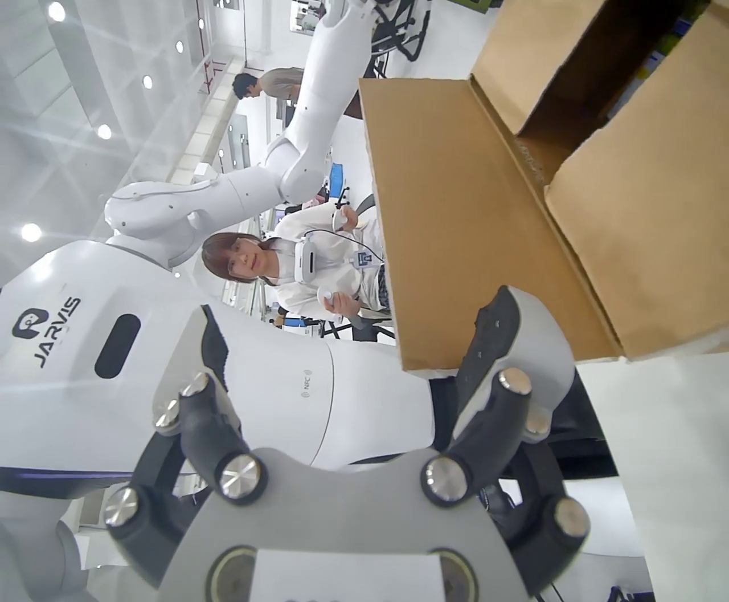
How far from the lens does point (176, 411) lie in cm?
7.9

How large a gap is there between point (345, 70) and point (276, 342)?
1.390 ft

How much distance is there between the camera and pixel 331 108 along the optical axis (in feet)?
1.45

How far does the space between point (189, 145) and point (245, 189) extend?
5.80 m

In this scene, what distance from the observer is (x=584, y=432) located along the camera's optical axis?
24.68 inches

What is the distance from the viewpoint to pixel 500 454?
62 mm

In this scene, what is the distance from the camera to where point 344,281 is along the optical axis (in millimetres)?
1110

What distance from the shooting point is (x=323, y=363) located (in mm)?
415

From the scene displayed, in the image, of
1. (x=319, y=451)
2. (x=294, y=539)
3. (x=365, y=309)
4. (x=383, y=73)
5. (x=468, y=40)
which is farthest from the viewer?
(x=383, y=73)

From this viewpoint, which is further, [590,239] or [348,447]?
[348,447]

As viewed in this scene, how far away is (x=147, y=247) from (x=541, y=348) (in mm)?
519

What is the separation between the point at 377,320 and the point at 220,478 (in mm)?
1225

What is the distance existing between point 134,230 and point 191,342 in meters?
0.43

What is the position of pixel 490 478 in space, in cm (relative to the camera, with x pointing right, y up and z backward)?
(3.2, -4.3, -6.1)

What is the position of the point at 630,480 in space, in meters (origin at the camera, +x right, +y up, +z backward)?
(0.284, -0.189, -0.246)

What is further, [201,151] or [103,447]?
[201,151]

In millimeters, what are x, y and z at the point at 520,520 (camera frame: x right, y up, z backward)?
(43, -57, -64)

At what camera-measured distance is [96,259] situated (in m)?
0.31

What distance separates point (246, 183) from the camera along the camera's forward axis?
510 mm

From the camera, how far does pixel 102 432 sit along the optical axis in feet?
0.83

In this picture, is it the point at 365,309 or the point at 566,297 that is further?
the point at 365,309

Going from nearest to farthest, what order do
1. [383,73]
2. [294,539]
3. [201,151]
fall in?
[294,539] → [383,73] → [201,151]

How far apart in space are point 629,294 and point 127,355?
0.41 metres
